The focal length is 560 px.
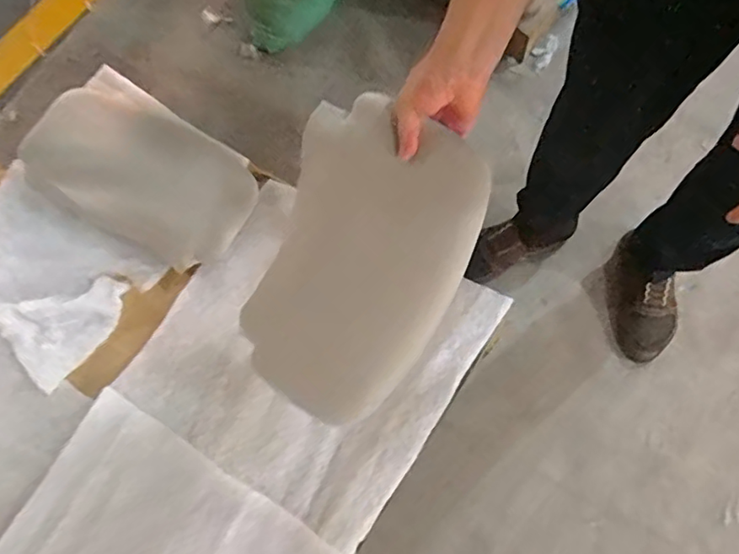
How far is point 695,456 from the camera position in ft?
3.457

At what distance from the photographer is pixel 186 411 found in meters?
1.008

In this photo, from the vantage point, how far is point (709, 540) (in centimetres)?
101.4

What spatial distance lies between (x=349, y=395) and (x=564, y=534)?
0.588 m

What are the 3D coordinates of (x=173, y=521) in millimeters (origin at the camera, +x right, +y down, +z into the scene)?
(-329, 412, 949)

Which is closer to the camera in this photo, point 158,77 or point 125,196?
point 125,196

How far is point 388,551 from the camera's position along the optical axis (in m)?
1.040

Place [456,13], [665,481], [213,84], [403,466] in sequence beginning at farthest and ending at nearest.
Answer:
[213,84], [665,481], [403,466], [456,13]

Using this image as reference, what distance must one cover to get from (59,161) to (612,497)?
124.3 centimetres

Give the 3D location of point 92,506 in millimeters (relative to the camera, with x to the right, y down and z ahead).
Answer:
(-466, 387, 957)

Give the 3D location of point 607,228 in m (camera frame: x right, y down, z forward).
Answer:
(0.497, -0.101, 1.162)

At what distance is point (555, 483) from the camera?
108.0 centimetres

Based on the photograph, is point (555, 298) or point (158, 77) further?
point (158, 77)

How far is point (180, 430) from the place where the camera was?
0.995 m

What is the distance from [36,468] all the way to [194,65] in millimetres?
940

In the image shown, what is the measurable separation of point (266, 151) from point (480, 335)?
27.24 inches

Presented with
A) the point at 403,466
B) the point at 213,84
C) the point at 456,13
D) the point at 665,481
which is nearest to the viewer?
the point at 456,13

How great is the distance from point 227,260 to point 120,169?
0.287m

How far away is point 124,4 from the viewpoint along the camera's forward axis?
1411 millimetres

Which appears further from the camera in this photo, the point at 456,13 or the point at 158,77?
the point at 158,77

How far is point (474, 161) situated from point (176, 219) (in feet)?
2.230

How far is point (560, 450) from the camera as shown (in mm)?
1096

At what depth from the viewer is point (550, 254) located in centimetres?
117.6
